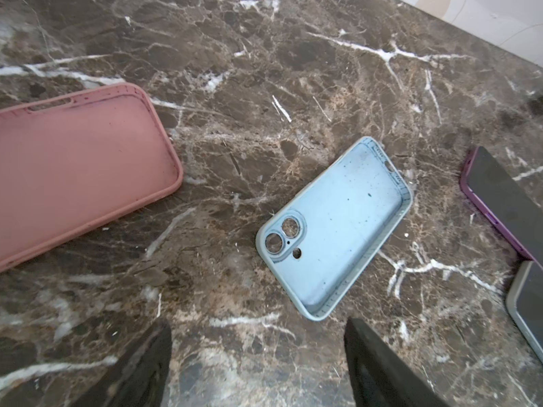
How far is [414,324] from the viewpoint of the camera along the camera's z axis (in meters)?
0.201

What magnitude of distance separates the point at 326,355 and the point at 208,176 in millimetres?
147

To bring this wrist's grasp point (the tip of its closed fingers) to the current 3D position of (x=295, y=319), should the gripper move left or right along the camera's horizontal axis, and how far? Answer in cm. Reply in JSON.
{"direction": "right", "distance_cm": 2.3}

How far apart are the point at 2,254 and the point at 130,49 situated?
0.467 feet

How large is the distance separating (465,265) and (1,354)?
35.3 cm

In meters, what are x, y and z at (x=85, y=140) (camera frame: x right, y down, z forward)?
(-0.114, -0.036, 0.133)

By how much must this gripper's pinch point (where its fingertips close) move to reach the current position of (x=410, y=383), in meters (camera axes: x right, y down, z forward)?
(0.044, -0.005, -0.029)

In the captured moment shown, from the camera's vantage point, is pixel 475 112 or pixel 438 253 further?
pixel 475 112

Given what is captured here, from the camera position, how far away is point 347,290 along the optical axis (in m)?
0.171

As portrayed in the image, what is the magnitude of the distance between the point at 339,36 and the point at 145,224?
25.4 centimetres

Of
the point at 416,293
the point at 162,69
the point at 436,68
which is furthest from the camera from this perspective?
the point at 436,68

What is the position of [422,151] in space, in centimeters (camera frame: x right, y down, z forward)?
(16.1, -5.2, 25.4)

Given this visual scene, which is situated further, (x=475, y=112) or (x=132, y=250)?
(x=475, y=112)

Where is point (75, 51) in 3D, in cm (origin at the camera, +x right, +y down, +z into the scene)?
(-13.1, -9.5, 14.4)

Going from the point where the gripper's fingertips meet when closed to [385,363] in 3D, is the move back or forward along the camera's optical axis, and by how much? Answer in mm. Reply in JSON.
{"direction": "back", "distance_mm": 22}

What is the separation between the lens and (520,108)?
358mm

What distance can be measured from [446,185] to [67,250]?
33.3cm

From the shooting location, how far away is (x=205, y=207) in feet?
0.508

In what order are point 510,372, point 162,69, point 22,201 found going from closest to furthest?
point 22,201 → point 162,69 → point 510,372

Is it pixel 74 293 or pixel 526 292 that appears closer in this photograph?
pixel 74 293

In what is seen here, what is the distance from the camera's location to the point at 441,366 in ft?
0.661

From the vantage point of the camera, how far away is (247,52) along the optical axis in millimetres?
197

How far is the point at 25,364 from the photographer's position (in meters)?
0.105

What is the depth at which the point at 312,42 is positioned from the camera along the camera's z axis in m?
0.228

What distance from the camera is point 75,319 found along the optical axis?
4.58 inches

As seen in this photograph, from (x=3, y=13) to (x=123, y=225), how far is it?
0.146 metres

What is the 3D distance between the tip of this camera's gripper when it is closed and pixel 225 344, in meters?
0.062
